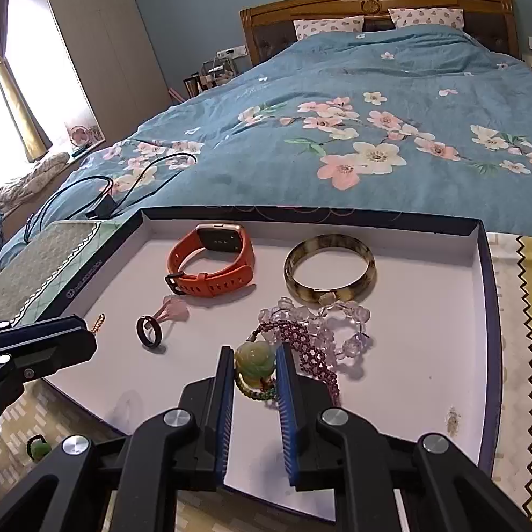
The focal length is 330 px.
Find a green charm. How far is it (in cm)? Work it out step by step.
Pixel: (255, 357)
Edges: (254, 341), (255, 383)
Size in the image = sqrt((255 - 254)^2 + (383 - 341)^2) = 42 px
Physical size: about 1.6 cm
Depth = focal length * physical size / size in the image = 330 * 1.6 / 42 = 12.6 cm
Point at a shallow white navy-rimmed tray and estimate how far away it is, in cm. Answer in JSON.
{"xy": [431, 362], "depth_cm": 15.3}
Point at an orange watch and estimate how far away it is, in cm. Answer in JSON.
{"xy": [210, 236], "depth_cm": 26.3}
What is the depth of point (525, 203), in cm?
31.9
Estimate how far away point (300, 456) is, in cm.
7.1
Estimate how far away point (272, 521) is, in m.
0.118
